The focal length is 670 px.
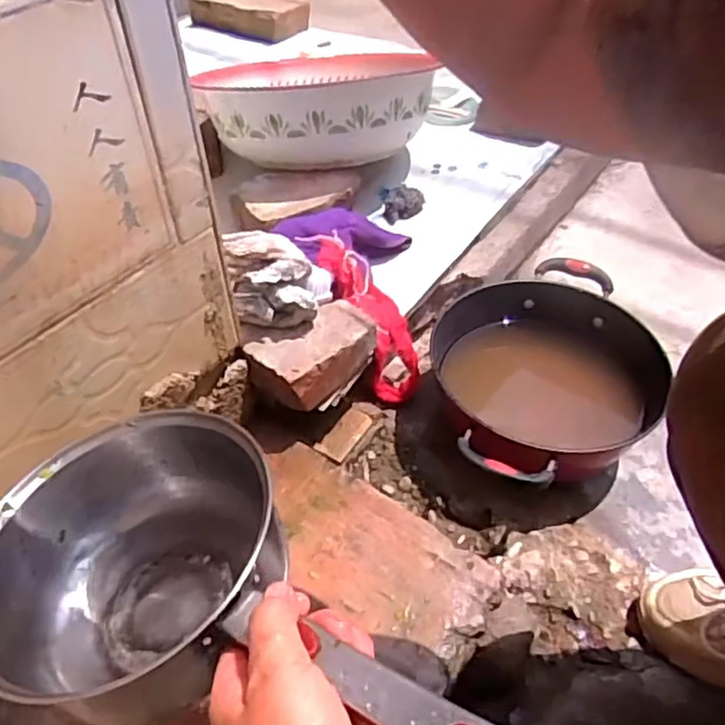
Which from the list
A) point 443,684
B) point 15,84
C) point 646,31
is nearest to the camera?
point 646,31

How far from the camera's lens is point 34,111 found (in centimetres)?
41.7

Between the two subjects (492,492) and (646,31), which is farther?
(492,492)

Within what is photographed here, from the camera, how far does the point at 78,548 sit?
0.465 meters

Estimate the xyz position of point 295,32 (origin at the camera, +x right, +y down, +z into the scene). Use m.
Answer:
(-0.137, -0.673, 1.363)

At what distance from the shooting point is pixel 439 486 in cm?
71.1

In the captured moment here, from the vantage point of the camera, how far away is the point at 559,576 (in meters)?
0.661

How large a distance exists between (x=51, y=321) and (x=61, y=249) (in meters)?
0.054

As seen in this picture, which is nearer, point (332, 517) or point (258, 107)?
point (332, 517)

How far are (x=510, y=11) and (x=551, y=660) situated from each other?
57.3 cm

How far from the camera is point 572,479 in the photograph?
2.390 ft

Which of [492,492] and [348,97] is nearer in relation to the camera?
[492,492]

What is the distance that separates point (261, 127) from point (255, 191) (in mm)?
78

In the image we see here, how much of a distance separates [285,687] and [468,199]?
81.7 cm

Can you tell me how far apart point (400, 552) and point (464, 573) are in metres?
0.063

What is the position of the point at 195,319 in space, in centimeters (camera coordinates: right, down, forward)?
(-15.5, -4.0, 62.0)

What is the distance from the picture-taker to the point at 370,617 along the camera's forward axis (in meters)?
0.616

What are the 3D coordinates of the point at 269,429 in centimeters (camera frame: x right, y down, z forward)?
(-10.2, 7.3, 73.0)

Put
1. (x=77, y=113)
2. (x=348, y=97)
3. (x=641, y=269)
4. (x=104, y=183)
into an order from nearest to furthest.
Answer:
1. (x=77, y=113)
2. (x=104, y=183)
3. (x=348, y=97)
4. (x=641, y=269)

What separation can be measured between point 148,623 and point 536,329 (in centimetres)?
54.8

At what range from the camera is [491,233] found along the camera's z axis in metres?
0.900

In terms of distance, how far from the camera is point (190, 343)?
2.052 feet

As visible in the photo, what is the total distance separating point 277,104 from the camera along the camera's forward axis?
79.7cm
